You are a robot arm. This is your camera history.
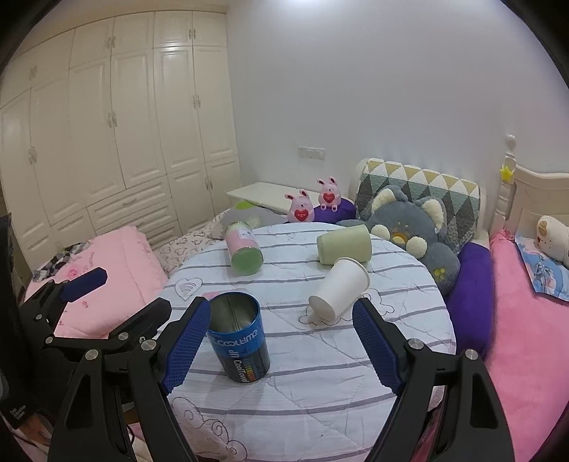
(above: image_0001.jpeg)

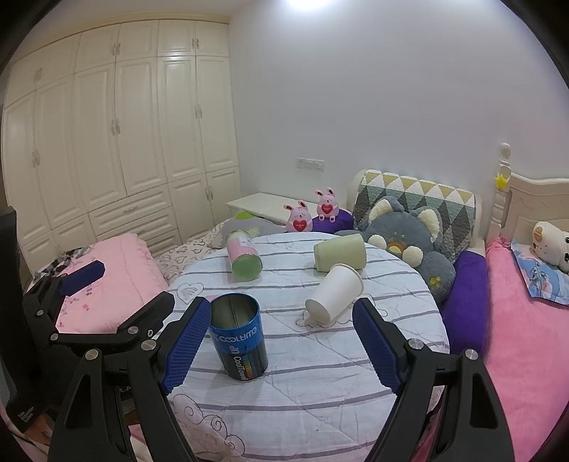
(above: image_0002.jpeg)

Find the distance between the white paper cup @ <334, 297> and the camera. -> Approximately 12.8 inches
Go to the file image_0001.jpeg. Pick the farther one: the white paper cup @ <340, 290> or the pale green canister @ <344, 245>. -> The pale green canister
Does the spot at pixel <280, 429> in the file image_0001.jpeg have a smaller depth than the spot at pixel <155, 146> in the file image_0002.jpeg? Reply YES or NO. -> YES
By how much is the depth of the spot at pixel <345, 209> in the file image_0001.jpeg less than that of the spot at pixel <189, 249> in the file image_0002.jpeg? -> 17.4 inches
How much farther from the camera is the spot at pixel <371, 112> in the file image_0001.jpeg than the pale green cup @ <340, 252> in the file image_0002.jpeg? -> 23.5 inches
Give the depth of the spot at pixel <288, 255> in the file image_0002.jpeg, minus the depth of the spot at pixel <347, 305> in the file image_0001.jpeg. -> 8.8 inches
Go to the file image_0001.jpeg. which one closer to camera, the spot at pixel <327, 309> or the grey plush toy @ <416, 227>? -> The spot at pixel <327, 309>
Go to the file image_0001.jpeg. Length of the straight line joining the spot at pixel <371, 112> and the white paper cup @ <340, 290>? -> Approximately 46.6 inches
